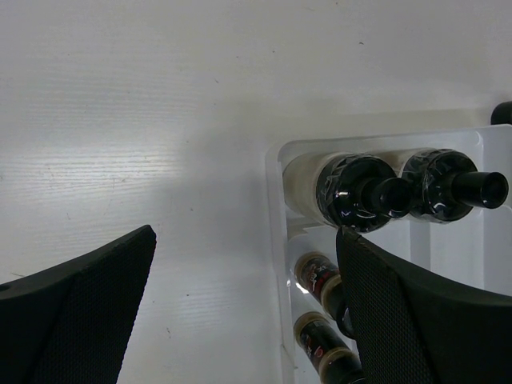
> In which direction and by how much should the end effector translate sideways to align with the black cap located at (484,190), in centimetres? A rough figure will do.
Right: 16 centimeters
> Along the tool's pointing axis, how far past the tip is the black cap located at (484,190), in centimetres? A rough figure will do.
Approximately 5 centimeters
